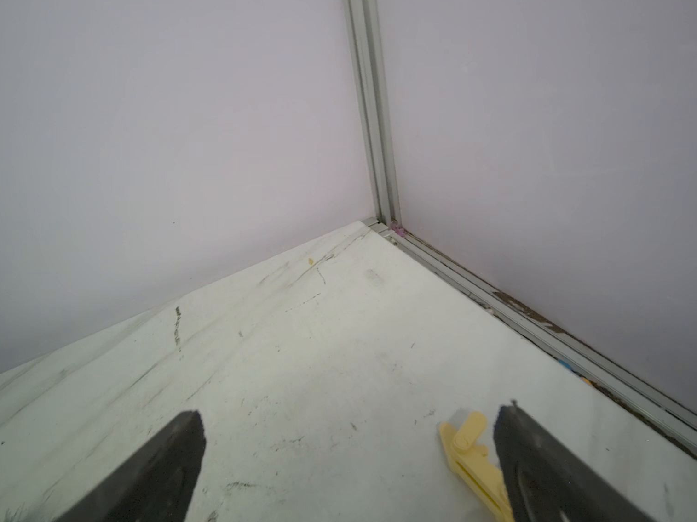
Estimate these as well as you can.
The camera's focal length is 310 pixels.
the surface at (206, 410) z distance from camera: 0.26 meters.
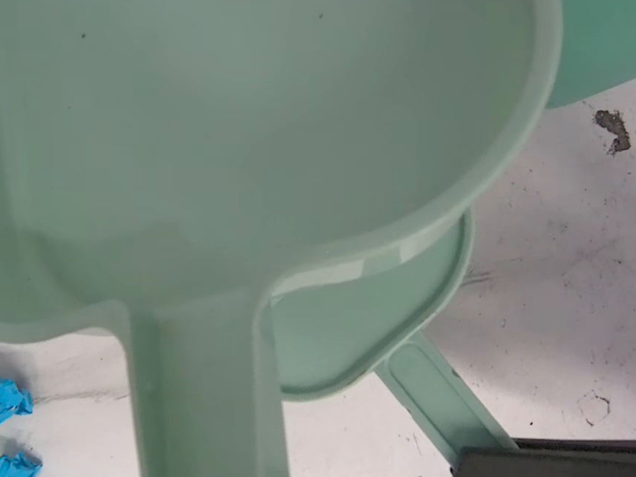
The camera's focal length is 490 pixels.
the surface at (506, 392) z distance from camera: 0.32 meters.
